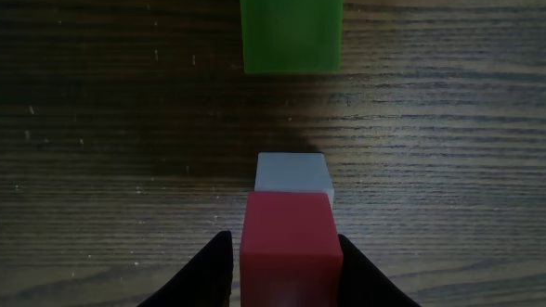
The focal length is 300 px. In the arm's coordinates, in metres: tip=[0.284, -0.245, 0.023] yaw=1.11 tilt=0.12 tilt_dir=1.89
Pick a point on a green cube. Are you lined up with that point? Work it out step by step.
Green cube: at (292, 19)
Spot straight below the gripper: (278, 252)
Offset right in the image ≈ 0.005 m
Offset up in the image ≈ 0.069 m
Image right, in the arm's axes = (cos(yaw), sin(yaw)) = (cos(1.11), sin(1.11)) = (0.445, 0.896)
Image up, in the arm's axes = (-sin(yaw), cos(yaw)) = (-0.896, 0.445)
Move = offset right · image right + offset up · image up = 0.005 · (0.445, 0.896) + 0.069 · (-0.896, 0.445) = (-0.060, 0.035) m
Goal = tip + move = (0.284, -0.245) + (-0.060, 0.035) = (0.224, -0.210) m
Distance to move = √((-0.060)² + 0.035²) = 0.069 m
Lined up (within 0.02 m)? 0.069 ≥ 0.02, so no
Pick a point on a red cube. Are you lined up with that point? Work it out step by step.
Red cube: at (291, 237)
Spot straight below the gripper: (278, 252)
Offset right in the image ≈ 0.003 m
Offset up in the image ≈ 0.016 m
Image right, in the arm's axes = (cos(yaw), sin(yaw)) = (cos(1.11), sin(1.11)) = (0.445, 0.896)
Image up, in the arm's axes = (-sin(yaw), cos(yaw)) = (-0.896, 0.445)
Move = offset right · image right + offset up · image up = 0.003 · (0.445, 0.896) + 0.016 · (-0.896, 0.445) = (-0.013, 0.010) m
Goal = tip + move = (0.284, -0.245) + (-0.013, 0.010) = (0.271, -0.235) m
Distance to move = √((-0.013)² + 0.010²) = 0.016 m
Lined up (within 0.02 m)? 0.016 < 0.02, so yes
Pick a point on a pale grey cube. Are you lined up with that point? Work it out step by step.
Pale grey cube: at (293, 174)
Spot straight below the gripper: (278, 252)
Offset right in the image ≈ 0.006 m
Offset up in the image ≈ 0.019 m
Image right, in the arm's axes = (cos(yaw), sin(yaw)) = (cos(1.11), sin(1.11)) = (0.445, 0.896)
Image up, in the arm's axes = (-sin(yaw), cos(yaw)) = (-0.896, 0.445)
Move = offset right · image right + offset up · image up = 0.006 · (0.445, 0.896) + 0.019 · (-0.896, 0.445) = (-0.014, 0.014) m
Goal = tip + move = (0.284, -0.245) + (-0.014, 0.014) = (0.270, -0.231) m
Distance to move = √((-0.014)² + 0.014²) = 0.01980 m
Lined up (within 0.02 m)? 0.01980 < 0.02, so yes
